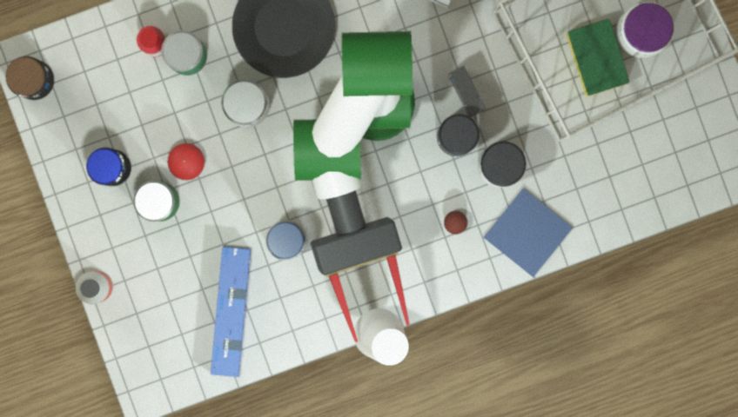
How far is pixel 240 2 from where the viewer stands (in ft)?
13.095

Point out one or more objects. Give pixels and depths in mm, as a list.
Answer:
- bottle [150, 41]: 3892 mm

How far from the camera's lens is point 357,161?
3.767m

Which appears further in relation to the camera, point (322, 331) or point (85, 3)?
point (85, 3)

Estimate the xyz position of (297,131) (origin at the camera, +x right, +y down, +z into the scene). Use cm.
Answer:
(-11.2, -12.0, 377.1)

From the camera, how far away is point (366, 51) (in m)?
3.581

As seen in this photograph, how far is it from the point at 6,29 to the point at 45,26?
2.713ft

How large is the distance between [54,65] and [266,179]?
0.399 m

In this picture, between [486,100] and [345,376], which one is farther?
[345,376]

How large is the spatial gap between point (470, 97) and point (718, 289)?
1080 mm

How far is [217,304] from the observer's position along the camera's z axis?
3.975 meters

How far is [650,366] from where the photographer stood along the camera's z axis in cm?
481.3

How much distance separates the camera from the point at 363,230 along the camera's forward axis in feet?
12.506

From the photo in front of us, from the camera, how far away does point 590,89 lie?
397.3 cm

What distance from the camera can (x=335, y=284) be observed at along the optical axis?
3.832 metres

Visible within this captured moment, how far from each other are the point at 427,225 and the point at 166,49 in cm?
52.2

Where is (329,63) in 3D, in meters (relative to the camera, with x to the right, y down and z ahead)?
(-0.066, -0.240, 4.010)

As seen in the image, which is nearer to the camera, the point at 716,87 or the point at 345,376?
the point at 716,87
